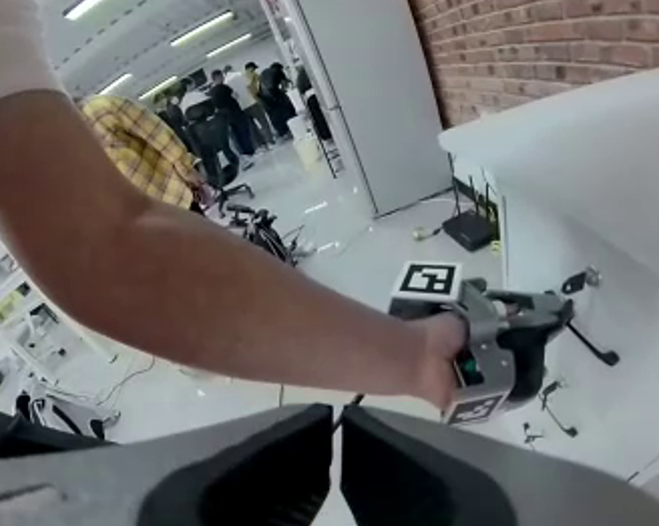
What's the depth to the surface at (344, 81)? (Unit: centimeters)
133.4 centimeters

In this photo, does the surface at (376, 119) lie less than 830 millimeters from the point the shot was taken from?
No

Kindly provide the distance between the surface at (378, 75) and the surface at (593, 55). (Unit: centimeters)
100.3 centimeters

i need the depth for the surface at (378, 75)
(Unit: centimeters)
133.6 centimeters

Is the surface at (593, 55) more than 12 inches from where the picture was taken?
Yes

